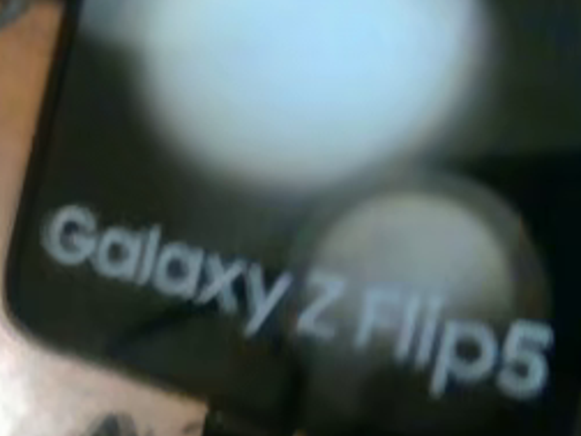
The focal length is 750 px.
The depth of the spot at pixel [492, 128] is 0.082m.
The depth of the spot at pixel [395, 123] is 0.085m.
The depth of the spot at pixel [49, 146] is 0.094m.
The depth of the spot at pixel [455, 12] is 0.084m.
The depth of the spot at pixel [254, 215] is 0.087m.
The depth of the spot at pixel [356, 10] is 0.087m.
